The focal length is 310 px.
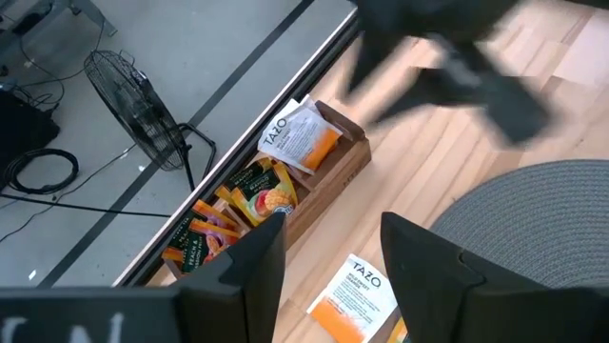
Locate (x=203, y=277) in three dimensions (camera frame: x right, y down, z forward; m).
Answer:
(-0.021, 0.021, 0.063)

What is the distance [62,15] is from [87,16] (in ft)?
0.57

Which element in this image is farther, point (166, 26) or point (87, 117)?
point (166, 26)

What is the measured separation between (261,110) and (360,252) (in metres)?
1.29

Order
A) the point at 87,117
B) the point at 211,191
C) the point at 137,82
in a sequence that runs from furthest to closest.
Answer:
the point at 87,117
the point at 137,82
the point at 211,191

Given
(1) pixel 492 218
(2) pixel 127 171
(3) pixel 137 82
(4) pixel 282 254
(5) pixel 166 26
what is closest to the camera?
(4) pixel 282 254

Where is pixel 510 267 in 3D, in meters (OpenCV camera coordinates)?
(0.194, 0.088, 0.290)

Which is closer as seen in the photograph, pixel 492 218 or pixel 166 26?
pixel 492 218

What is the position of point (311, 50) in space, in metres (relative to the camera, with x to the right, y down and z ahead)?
(0.024, -0.641, 1.600)

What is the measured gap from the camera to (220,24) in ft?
6.22

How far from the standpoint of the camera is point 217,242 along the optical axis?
330mm

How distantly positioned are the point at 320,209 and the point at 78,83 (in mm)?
2319

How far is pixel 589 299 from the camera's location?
0.04 meters

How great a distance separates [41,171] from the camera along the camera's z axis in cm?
170.7

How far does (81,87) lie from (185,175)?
1159 mm

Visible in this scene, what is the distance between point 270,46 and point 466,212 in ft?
5.29

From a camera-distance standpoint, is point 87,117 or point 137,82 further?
point 87,117

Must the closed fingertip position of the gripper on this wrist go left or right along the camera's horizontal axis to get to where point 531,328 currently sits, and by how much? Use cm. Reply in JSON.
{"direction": "right", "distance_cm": 2.2}

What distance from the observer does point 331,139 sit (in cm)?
35.9

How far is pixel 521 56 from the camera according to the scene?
0.38 metres

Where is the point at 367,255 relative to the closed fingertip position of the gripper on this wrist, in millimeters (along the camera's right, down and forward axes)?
(55, 68, 220)

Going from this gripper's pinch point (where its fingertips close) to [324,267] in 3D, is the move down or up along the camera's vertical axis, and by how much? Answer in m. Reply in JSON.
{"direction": "down", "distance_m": 0.082}

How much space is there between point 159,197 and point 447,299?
5.147 ft

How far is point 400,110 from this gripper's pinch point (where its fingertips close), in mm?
135

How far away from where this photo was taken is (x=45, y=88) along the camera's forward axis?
79.67 inches

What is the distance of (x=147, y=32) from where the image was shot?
204.5 centimetres

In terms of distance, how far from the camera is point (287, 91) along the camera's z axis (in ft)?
1.38
